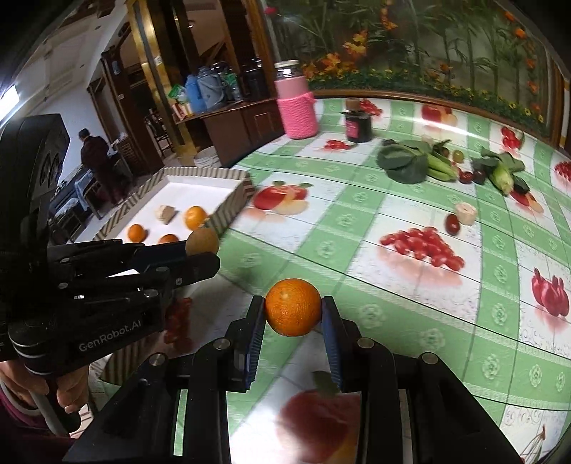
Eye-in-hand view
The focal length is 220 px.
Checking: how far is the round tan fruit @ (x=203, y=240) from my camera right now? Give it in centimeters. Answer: about 14.9 centimeters
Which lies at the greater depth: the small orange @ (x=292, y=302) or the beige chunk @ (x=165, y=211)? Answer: the beige chunk
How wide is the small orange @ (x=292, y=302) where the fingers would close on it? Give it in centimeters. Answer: about 2.8 centimeters
